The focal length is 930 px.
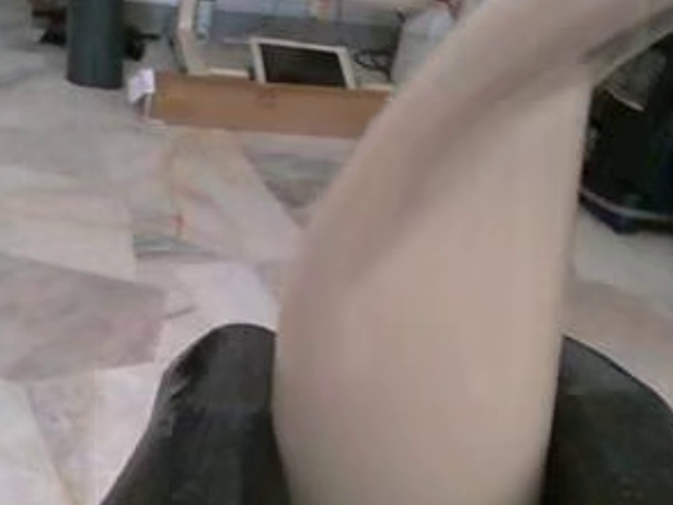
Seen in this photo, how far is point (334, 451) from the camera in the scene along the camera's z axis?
0.066 meters

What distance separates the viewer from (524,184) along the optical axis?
0.202ft

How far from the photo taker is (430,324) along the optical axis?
62 millimetres

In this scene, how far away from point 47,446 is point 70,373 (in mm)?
151

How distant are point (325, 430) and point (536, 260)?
0.019m

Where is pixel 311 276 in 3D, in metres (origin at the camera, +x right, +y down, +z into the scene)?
(-0.002, 0.002, 0.066)

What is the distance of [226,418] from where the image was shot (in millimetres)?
72

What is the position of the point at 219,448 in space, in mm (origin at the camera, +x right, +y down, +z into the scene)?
(-9, 15, 69)

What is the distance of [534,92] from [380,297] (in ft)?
0.053

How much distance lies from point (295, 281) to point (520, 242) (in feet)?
0.053

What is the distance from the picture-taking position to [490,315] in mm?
63

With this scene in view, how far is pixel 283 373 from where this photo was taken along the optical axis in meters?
0.069

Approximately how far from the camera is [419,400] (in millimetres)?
63

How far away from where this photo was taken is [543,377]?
2.61 inches

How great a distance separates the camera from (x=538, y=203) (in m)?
0.062

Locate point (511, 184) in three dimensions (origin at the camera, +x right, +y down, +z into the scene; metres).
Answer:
(0.011, -0.004, 0.061)
